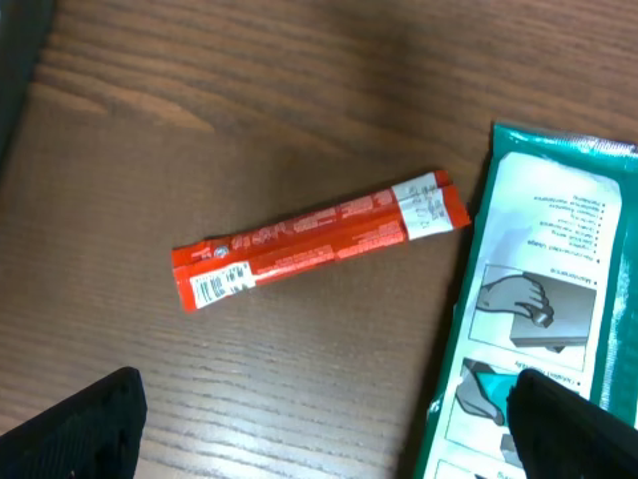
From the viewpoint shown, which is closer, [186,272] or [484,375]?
[484,375]

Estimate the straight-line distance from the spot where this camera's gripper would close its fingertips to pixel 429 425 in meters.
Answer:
0.136

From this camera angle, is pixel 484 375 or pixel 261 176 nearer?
pixel 484 375

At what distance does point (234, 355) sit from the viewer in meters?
0.230

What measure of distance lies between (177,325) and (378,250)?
115 mm

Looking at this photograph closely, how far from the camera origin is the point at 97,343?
229 millimetres

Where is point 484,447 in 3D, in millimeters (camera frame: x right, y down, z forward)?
(74, 94, 192)

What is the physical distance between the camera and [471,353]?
20.3 centimetres

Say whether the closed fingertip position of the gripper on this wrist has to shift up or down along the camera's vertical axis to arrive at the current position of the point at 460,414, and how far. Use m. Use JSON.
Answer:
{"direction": "down", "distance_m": 0.047}

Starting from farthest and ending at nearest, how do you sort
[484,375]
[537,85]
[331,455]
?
[537,85]
[331,455]
[484,375]

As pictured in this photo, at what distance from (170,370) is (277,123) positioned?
14.6 centimetres

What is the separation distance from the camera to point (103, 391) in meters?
0.083

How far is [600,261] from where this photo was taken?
0.663 feet

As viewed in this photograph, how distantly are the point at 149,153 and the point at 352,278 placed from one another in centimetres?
13.2

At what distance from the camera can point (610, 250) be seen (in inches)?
7.99

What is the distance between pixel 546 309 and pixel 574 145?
0.094 meters

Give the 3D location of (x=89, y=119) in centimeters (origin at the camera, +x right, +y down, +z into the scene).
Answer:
(-12.9, -6.7, 24.2)

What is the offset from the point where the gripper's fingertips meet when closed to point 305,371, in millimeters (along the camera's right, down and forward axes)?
(-7, 36, 134)

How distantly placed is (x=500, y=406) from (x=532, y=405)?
123mm

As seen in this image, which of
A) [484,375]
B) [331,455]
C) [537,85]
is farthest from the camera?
[537,85]

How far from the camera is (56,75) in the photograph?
0.244 metres

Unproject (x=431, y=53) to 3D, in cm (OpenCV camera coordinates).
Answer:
(6.5, -10.7, 24.8)

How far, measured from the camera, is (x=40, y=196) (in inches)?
9.32

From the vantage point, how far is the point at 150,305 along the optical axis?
23.2 centimetres

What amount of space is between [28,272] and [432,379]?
0.225 meters

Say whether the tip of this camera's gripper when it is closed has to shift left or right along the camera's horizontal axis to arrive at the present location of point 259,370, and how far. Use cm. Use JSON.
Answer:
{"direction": "left", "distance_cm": 3.1}

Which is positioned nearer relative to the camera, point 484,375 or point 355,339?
point 484,375
